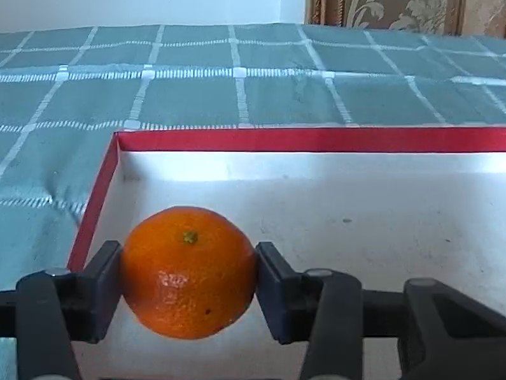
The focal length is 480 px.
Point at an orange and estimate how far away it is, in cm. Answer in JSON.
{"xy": [188, 263], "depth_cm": 12.7}
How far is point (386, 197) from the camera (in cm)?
28.1
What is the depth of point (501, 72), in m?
0.48
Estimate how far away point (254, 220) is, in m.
0.27
